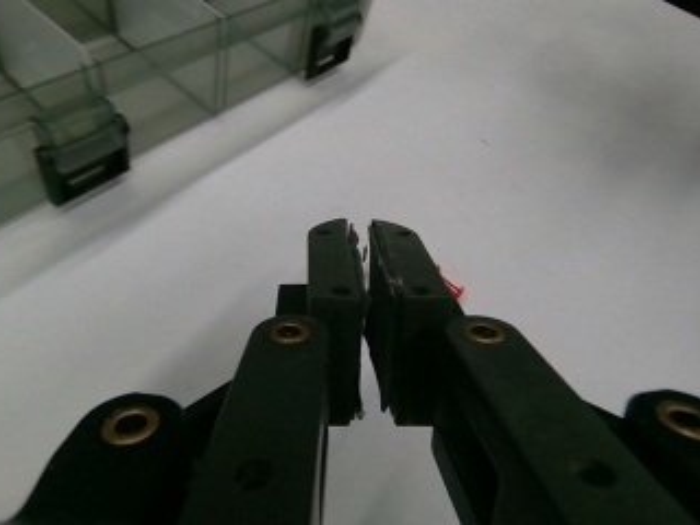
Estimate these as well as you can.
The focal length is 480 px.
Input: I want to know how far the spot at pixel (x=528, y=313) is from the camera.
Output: Somewhere near 17.3 cm.
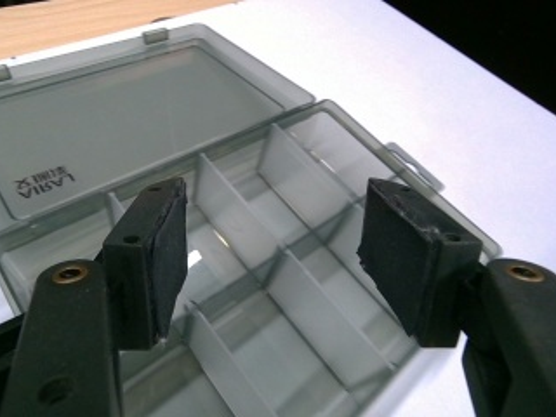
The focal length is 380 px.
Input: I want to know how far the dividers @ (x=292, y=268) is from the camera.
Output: Somewhere near 16.6 cm.
